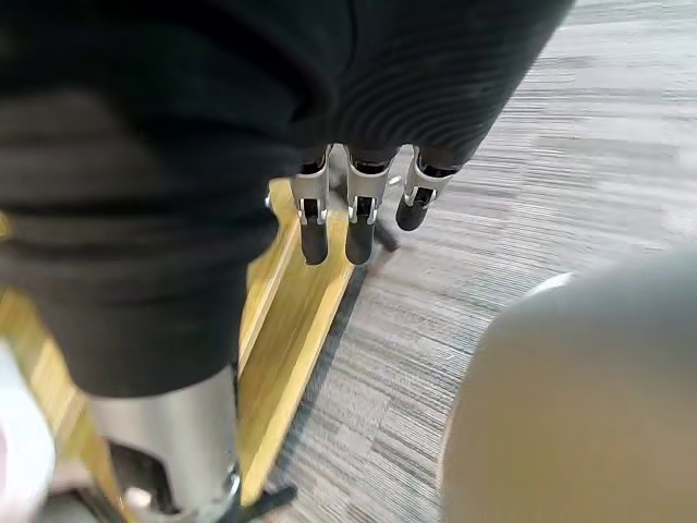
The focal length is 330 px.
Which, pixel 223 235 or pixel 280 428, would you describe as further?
pixel 280 428

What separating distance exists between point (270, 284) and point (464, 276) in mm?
347

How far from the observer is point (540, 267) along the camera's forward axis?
0.536m

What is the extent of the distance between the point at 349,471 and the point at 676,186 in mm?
688

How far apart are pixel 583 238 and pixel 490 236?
0.134m

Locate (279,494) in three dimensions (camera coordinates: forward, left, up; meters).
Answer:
(0.579, 0.107, -0.385)

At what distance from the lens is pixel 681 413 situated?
0.072 metres

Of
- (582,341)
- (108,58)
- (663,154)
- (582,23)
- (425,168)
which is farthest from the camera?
(582,23)

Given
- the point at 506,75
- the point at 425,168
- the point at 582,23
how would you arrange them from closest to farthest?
1. the point at 506,75
2. the point at 425,168
3. the point at 582,23

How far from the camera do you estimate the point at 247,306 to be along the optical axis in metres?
0.437

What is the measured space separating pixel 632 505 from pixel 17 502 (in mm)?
369

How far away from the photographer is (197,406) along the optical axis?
56mm

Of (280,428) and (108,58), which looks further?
(280,428)

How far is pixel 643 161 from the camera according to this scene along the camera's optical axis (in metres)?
0.507

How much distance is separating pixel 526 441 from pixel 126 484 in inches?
3.65

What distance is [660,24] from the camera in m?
0.543

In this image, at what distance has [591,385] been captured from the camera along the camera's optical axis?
0.081 metres

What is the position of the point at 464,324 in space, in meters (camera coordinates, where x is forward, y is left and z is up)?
(0.565, -0.213, -0.085)

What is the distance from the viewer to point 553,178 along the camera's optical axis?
56.2cm

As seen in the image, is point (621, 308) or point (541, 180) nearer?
point (621, 308)

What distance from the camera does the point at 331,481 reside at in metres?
0.594

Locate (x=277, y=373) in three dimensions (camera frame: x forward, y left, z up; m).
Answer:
(0.587, 0.112, -0.175)

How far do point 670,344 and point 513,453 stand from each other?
0.063m
